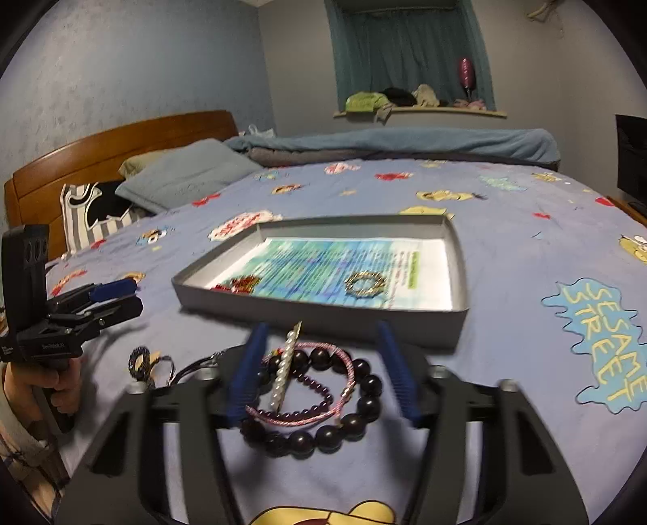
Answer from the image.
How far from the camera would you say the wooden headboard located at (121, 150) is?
about 0.918 m
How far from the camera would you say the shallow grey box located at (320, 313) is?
about 0.174 m
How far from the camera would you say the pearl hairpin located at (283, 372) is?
about 0.145 m
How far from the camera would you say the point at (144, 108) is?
about 1.019 m
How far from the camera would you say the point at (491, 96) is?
about 1.390 m
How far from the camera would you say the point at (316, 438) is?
about 0.107 m
